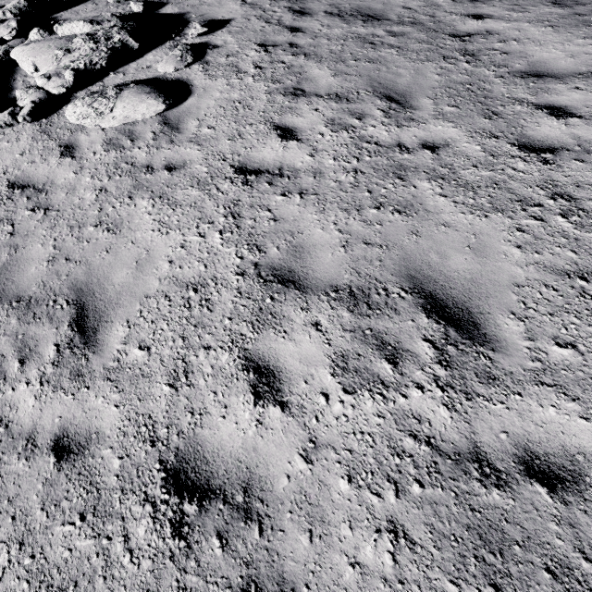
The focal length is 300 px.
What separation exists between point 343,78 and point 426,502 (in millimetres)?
6625

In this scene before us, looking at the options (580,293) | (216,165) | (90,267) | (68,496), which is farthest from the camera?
(216,165)

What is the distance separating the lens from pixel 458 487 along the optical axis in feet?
7.29

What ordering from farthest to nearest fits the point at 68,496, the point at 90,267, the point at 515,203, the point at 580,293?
the point at 90,267 → the point at 515,203 → the point at 580,293 → the point at 68,496

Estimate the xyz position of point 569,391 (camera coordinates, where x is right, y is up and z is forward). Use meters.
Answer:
(2.25, -0.79, 2.44)

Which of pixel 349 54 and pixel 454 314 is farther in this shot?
pixel 349 54

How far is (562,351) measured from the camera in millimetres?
2611

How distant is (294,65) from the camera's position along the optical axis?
609 cm

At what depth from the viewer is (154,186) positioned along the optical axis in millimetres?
4793

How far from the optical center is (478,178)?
3.95 m

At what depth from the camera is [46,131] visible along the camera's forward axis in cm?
593

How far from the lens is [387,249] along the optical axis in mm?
3486

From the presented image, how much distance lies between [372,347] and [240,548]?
6.31 ft

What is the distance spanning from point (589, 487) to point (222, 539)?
107 inches

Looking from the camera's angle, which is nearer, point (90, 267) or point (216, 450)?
point (216, 450)

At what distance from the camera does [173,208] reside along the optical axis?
14.5 feet

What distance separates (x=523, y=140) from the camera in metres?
4.23

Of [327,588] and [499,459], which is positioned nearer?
[327,588]

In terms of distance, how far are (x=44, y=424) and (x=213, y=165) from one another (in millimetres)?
4100

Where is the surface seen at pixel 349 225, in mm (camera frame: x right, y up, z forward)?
(679, 903, 3777)

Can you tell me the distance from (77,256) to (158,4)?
9.24m

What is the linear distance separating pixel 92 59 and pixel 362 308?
8.38 meters

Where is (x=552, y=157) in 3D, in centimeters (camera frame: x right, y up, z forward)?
(345, 186, 398)
